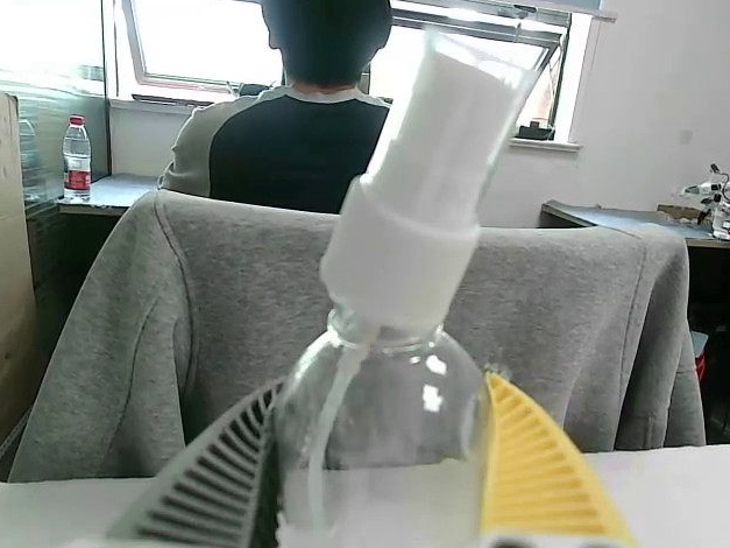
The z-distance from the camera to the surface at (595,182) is 2.606m.
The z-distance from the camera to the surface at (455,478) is 0.095m.
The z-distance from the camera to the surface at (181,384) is 0.434m.
